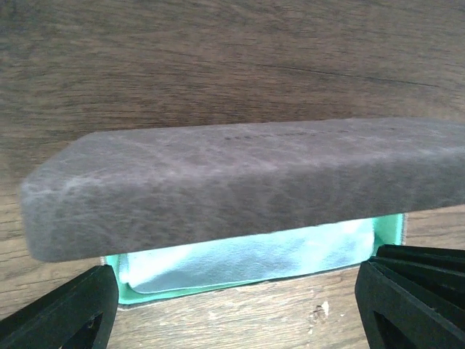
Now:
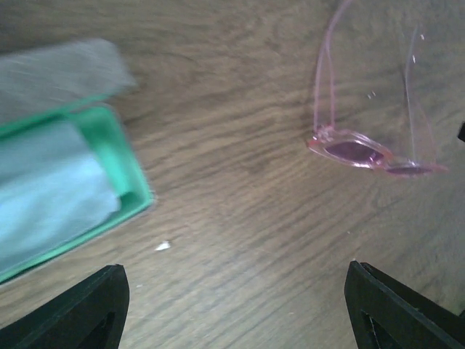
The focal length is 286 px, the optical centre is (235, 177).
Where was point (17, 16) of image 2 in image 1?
[359, 43]
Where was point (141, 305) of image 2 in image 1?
[335, 332]
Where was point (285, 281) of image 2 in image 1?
out of view
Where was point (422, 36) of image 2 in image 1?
out of view
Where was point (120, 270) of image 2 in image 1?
on the gripper
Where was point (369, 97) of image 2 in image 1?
out of view
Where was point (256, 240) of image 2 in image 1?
hidden
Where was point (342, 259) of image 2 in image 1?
out of view
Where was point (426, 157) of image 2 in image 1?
out of view
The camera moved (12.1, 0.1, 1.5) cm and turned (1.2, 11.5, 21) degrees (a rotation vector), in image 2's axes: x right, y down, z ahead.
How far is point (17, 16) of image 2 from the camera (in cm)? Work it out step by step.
Match in image 1: (359, 43)
Lens distortion: small
Corrected for the turn = (359, 43) rotated by (-1.2, -11.5, -21) degrees = (245, 33)
Disparity in x = 245 - 17 = 228 px
Pixels from centre = 245 - 235 = 10 px
Depth = (focal length * move right - pixels from centre * move ahead) / disparity = (286 * 12.1 - 10 * 1.5) / 228 = (3460.6 - 15) / 228 = 3445.6 / 228 = 15.1 cm
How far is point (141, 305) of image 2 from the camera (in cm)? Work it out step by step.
Match in image 1: (335, 332)
Lens distortion: small
Corrected for the turn = (335, 332) rotated by (-1.2, -11.5, -21) degrees = (322, 296)
Disparity in x = 322 - 141 = 181 px
Pixels from centre = 322 - 235 = 87 px
Depth = (focal length * move right - pixels from centre * move ahead) / disparity = (286 * 12.1 - 87 * 1.5) / 181 = (3460.6 - 130.5) / 181 = 3330.1 / 181 = 18.4 cm
